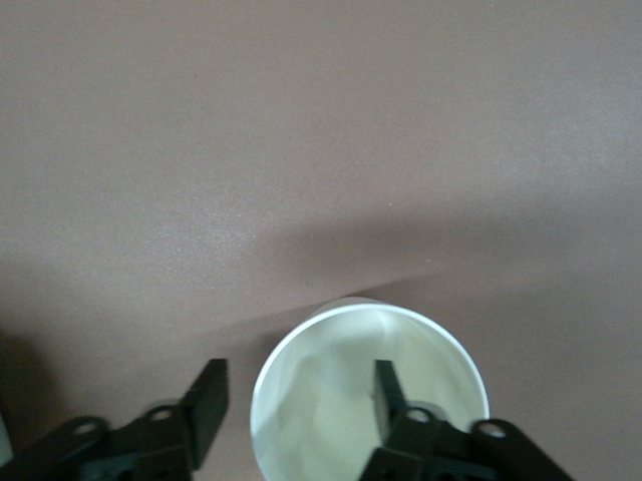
Q1. depth of the white cup at [313, 423]
[A] 6 centimeters
[B] 33 centimeters
[C] 11 centimeters
[D] 19 centimeters
A1. D

Q2. Does the direction the gripper faces take it within 1.1 centimeters of the white cup at [313, 423]?
[A] Yes
[B] No
A2. B

